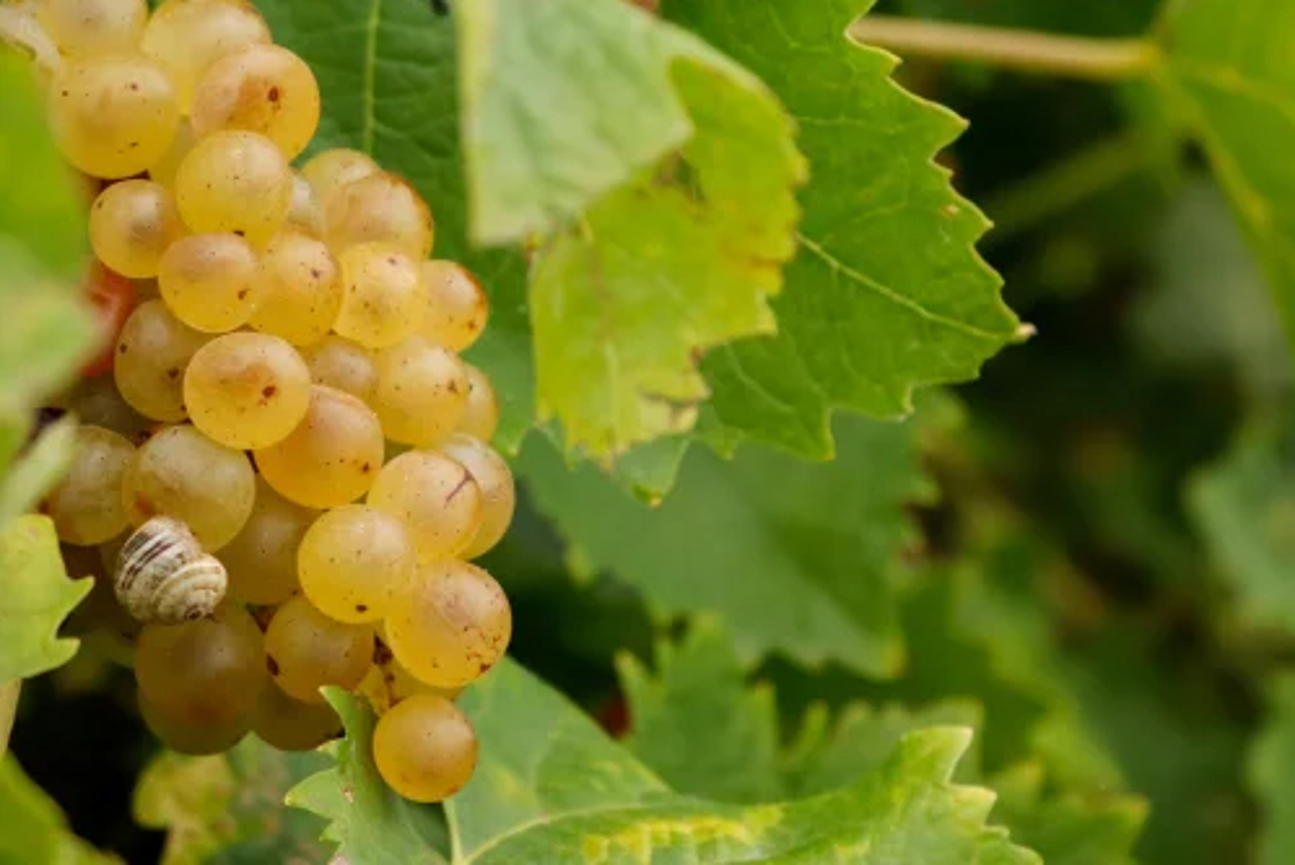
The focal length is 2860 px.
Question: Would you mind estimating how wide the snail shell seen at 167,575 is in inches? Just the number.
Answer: 0.5

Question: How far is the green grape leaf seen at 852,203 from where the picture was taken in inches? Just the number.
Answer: 15.5

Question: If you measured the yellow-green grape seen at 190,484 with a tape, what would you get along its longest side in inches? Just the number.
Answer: 0.6

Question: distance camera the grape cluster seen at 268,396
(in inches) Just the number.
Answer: 12.6

